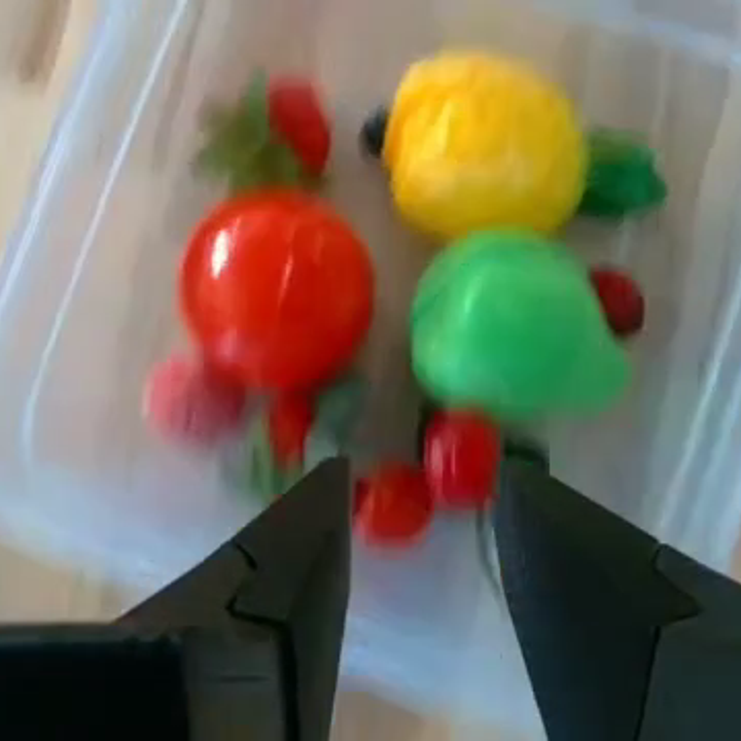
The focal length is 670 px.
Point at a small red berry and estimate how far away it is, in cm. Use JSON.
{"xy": [618, 289], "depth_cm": 19.2}
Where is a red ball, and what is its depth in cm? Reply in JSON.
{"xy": [274, 268], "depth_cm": 17.0}
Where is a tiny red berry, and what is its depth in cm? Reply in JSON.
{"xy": [394, 501], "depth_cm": 18.4}
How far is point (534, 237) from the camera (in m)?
0.178
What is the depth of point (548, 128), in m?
0.168
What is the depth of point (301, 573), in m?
0.067
